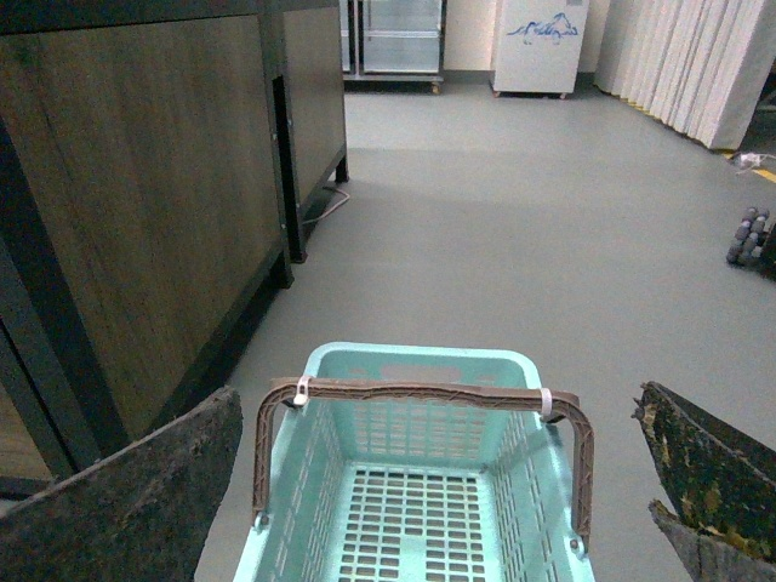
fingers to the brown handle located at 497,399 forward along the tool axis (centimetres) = 22
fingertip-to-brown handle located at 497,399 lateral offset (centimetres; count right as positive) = +8
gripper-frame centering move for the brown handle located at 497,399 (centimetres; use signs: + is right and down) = +8, +19
